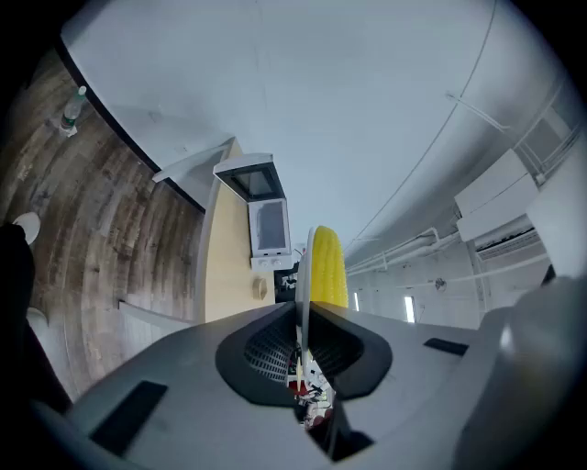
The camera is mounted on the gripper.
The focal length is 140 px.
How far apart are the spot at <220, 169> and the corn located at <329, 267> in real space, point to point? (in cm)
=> 50.5 cm
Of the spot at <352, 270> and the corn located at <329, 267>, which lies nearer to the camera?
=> The corn located at <329, 267>
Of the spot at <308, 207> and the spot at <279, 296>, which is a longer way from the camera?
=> The spot at <279, 296>
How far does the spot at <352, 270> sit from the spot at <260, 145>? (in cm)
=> 462.9 cm
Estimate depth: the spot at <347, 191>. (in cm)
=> 119.9 cm
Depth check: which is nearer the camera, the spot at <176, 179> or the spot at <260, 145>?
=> The spot at <260, 145>
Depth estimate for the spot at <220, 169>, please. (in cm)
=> 43.5 cm
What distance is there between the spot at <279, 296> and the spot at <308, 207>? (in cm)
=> 131.1 cm
